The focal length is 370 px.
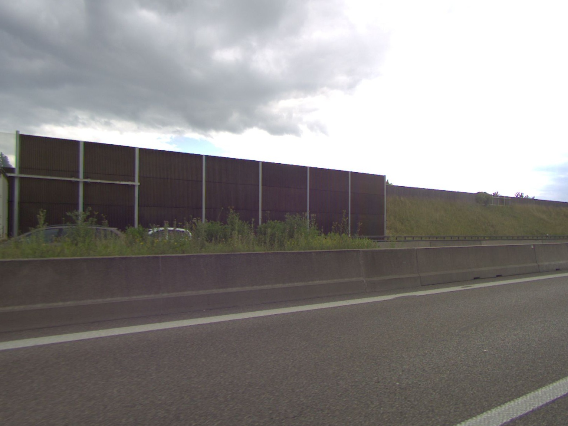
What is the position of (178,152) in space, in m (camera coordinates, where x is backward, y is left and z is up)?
(-26.99, 7.93, 4.34)

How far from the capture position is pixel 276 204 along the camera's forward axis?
104 ft

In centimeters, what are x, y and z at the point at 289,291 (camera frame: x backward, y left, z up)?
(-703, -10, -145)

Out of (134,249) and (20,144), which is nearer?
(134,249)

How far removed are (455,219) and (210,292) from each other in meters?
57.1

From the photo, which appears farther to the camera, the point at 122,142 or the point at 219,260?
the point at 122,142

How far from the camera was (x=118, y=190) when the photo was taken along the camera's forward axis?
2460cm

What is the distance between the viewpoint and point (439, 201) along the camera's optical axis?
61007 millimetres

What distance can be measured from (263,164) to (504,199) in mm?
61841

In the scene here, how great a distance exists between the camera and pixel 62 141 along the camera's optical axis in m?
22.8

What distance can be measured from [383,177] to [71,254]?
36442 mm

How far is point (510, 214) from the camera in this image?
6752cm

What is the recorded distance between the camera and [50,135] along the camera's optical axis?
22.4m

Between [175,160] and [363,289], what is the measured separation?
21829mm

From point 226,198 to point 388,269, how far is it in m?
21.6

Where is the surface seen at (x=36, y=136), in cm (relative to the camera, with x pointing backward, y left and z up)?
(-2208, 1538, 458)

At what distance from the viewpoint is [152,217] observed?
25808mm

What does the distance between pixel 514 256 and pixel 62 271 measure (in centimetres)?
1261

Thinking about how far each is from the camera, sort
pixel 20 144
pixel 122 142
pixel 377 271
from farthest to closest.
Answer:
1. pixel 122 142
2. pixel 20 144
3. pixel 377 271

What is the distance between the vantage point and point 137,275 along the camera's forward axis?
18.4 ft

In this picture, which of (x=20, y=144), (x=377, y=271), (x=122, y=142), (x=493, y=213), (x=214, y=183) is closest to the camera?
(x=377, y=271)

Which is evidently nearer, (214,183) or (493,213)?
(214,183)

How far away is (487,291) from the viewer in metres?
8.42
